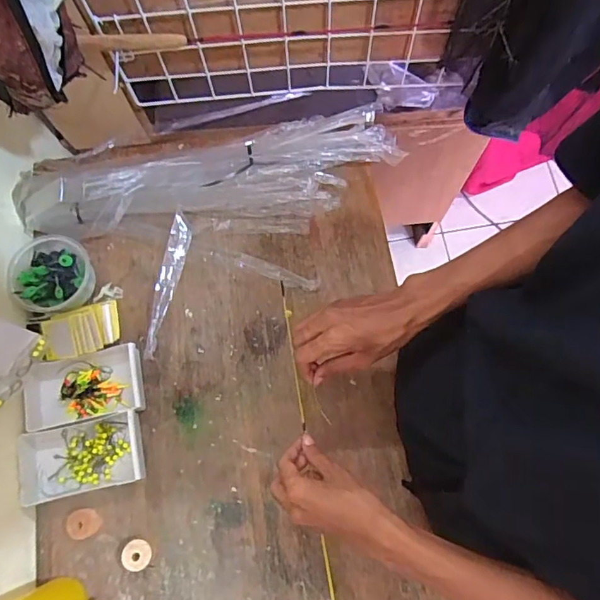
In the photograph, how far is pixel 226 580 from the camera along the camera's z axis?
0.568 metres

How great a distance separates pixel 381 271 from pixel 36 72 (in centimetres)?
45.4

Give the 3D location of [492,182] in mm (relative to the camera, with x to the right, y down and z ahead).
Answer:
(566, -343, 1398)

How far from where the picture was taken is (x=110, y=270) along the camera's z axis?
0.679 m

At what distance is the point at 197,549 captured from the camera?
581mm

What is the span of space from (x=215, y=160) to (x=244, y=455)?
0.393 m

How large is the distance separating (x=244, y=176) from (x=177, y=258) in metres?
0.143

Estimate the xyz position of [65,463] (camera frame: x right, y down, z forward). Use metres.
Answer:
(-0.289, 0.201, 0.612)

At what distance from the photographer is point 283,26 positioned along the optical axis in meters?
0.630

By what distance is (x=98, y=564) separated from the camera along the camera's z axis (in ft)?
1.897

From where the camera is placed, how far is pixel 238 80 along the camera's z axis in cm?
71.9

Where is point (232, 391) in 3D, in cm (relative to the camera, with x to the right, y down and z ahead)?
(-8.6, 11.8, 63.2)

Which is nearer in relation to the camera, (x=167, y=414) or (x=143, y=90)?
(x=167, y=414)

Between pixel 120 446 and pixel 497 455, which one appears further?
pixel 120 446

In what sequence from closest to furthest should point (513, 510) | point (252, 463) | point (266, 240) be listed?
point (513, 510), point (252, 463), point (266, 240)

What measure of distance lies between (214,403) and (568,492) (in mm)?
423

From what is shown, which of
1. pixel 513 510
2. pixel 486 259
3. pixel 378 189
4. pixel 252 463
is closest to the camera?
pixel 513 510

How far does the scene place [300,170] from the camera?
0.696 meters

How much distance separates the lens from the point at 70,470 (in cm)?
60.9

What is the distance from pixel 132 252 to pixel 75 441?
0.256 metres

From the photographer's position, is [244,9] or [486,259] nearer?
[486,259]

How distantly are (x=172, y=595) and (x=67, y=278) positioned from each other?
1.321 feet

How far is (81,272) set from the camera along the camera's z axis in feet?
2.115
